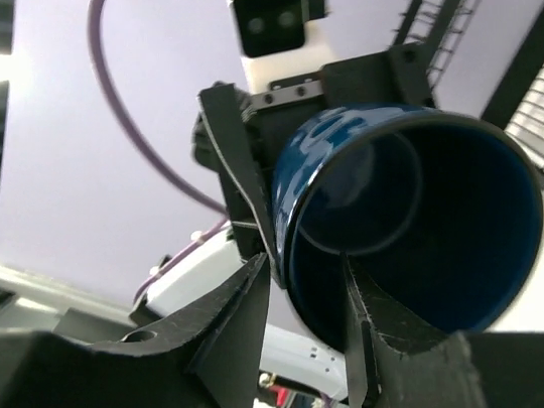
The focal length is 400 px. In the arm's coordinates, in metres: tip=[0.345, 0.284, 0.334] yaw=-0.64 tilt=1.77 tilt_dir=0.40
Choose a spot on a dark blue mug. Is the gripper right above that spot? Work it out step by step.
Dark blue mug: at (424, 193)
Going straight down, the gripper lands at: (445, 313)
Gap right in the picture ≈ 0.034 m (measured in the arm's xy plane; from this camera angle, the point appears left of the landing spot)
Gap up in the picture ≈ 0.044 m
Picture right, in the arm's axes = (cos(yaw), sin(yaw)) = (cos(-0.64), sin(-0.64)) = (0.802, -0.597)
Picture up, in the arm's axes = (-sin(yaw), cos(yaw)) = (0.597, 0.802)
Move = gap right × picture right + gap up × picture up = 0.034 × (0.802, -0.597) + 0.044 × (0.597, 0.802) = (0.054, 0.015) m
Goal = tip + move = (0.345, 0.284) + (0.054, 0.015) = (0.399, 0.299) m
Distance to move = √(0.054² + 0.015²) = 0.056 m
Lined up (within 0.02 m)? 0.056 ≥ 0.02, so no
